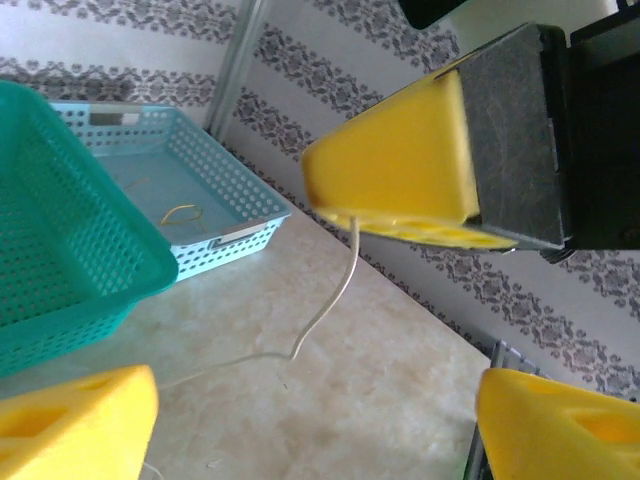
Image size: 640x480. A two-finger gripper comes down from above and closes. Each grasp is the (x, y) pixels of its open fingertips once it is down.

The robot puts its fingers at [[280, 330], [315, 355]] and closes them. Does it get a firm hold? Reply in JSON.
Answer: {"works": true}

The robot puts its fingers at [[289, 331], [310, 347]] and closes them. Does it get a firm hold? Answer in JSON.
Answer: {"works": true}

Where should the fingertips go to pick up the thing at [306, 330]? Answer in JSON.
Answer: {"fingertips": [[290, 332], [309, 346]]}

